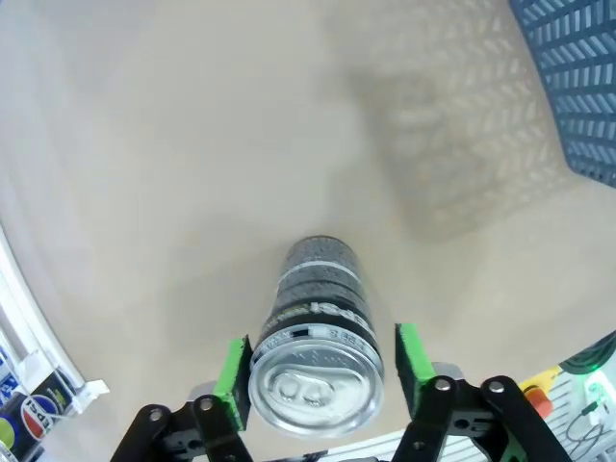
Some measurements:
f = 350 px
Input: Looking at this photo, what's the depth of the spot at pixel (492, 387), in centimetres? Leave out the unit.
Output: 9.1
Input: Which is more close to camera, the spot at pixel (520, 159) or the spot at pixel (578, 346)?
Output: spot at pixel (520, 159)
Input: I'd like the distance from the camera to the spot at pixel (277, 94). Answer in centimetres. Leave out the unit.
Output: 22.2
